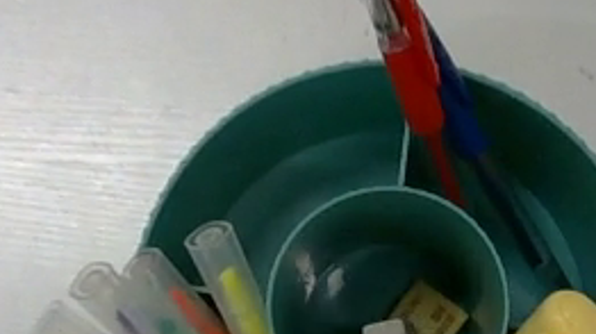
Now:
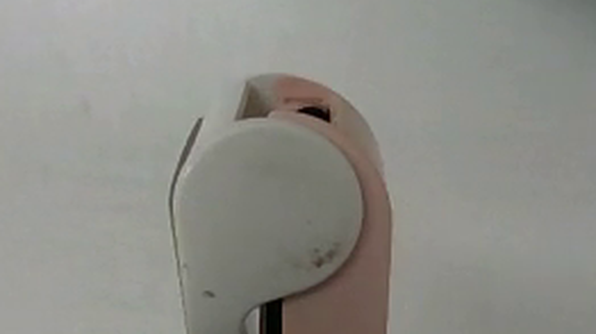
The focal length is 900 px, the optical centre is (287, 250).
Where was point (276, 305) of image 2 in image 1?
moved
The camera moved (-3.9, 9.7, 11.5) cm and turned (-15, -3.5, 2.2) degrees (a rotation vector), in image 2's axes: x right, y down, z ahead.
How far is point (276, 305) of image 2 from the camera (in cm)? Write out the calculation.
Match in image 1: it moved, so can't triangulate
Estimated depth ~ 13.4 cm
